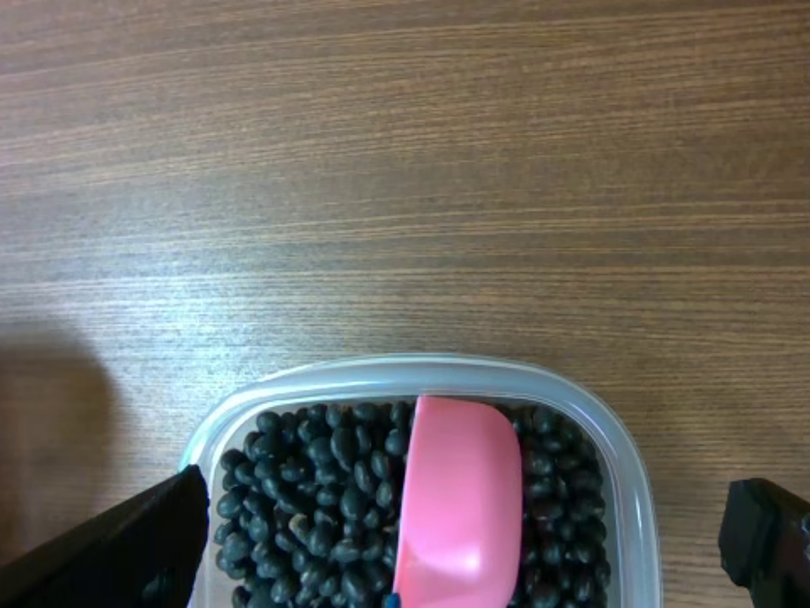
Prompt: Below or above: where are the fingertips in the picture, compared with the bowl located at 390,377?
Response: below

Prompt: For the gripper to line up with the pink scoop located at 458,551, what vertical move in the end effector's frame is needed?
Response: 54 millimetres down

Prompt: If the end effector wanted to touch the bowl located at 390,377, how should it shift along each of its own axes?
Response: 28 millimetres left, 26 millimetres down, 81 millimetres forward

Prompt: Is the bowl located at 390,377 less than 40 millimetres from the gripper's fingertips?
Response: no

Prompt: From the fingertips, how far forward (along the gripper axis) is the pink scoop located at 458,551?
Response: 37 millimetres

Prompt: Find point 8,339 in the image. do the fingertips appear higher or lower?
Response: lower

